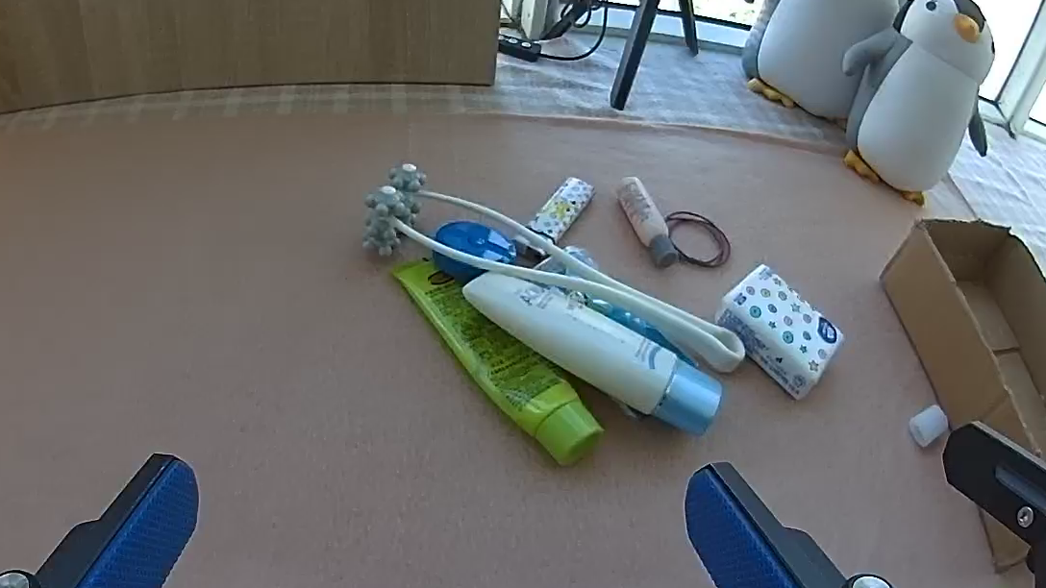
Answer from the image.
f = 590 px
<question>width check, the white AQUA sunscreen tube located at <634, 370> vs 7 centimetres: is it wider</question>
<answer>No</answer>
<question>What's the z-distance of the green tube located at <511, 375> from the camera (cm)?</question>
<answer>The green tube located at <511, 375> sits about 29.7 centimetres away.</answer>
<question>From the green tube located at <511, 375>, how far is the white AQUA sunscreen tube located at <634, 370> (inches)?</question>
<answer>~2.4 inches</answer>
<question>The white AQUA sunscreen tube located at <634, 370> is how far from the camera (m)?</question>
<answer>I'd say 0.275 metres.</answer>
